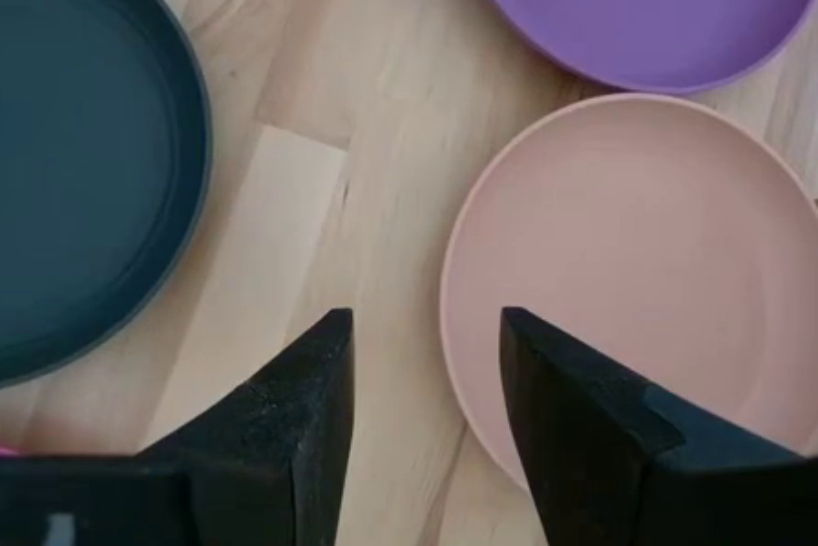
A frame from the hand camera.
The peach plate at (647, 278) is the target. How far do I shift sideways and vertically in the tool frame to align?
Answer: right 12.2 cm, down 6.8 cm
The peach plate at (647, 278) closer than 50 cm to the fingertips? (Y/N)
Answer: Y
